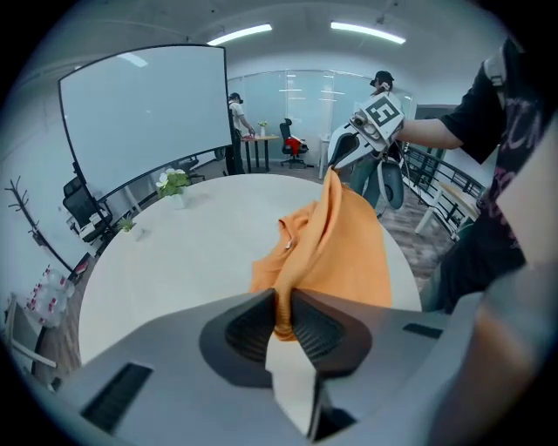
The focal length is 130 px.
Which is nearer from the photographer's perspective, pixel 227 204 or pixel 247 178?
pixel 227 204

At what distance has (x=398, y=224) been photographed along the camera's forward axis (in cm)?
141.5

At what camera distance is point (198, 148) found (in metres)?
0.843

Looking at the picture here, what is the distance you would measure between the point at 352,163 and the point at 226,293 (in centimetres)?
37.1

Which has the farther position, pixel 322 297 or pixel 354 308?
pixel 322 297

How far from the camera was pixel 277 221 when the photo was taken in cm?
36.7

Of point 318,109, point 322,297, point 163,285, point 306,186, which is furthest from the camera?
point 318,109

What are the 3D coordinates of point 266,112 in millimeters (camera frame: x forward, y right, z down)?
(2638, -312, -2775)

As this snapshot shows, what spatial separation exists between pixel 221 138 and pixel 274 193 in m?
0.894

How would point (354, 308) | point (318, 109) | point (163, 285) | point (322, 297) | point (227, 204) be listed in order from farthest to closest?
point (318, 109)
point (227, 204)
point (163, 285)
point (322, 297)
point (354, 308)

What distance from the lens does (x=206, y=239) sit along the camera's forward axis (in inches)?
12.54

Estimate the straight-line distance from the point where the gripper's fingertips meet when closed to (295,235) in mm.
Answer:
201

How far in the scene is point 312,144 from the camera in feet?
9.562

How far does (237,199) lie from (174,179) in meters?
0.236

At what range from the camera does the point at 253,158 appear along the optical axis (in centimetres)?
307.1

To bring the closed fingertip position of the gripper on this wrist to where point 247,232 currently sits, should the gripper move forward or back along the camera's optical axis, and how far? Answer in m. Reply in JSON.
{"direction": "forward", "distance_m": 0.229}

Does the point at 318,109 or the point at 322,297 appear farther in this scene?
the point at 318,109

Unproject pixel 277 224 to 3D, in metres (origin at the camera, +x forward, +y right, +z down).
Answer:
(0.358, -0.004, -0.002)

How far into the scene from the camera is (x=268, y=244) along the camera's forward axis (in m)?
0.304

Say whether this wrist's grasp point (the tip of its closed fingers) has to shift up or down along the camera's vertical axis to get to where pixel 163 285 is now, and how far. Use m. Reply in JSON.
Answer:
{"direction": "down", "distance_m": 0.077}

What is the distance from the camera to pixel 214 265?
0.857 feet

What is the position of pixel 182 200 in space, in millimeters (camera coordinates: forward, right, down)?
(411, -351, -89)

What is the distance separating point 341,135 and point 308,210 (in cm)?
21.3

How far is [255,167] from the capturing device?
116.75 inches

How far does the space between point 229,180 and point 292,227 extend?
466 mm

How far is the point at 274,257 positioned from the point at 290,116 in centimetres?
359.2

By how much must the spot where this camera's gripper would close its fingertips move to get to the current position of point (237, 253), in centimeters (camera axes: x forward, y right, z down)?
(17.6, -10.2, 1.0)
